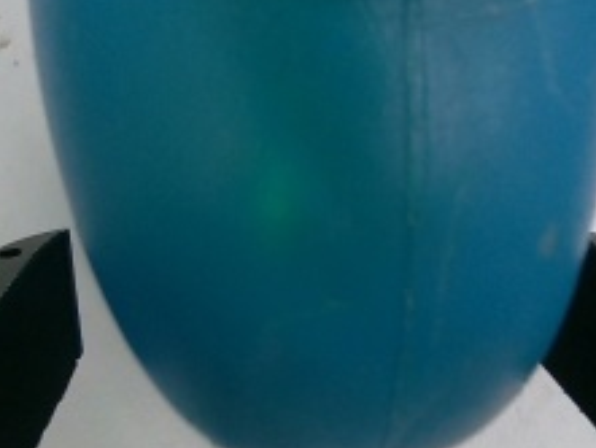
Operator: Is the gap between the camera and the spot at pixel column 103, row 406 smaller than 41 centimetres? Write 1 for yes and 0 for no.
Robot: 1
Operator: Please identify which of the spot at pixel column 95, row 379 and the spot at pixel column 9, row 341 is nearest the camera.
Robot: The spot at pixel column 9, row 341
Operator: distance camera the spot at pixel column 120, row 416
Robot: 19.0 centimetres
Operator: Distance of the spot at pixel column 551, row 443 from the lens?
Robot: 21.1 centimetres
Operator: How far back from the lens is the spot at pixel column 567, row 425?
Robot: 21.3 centimetres
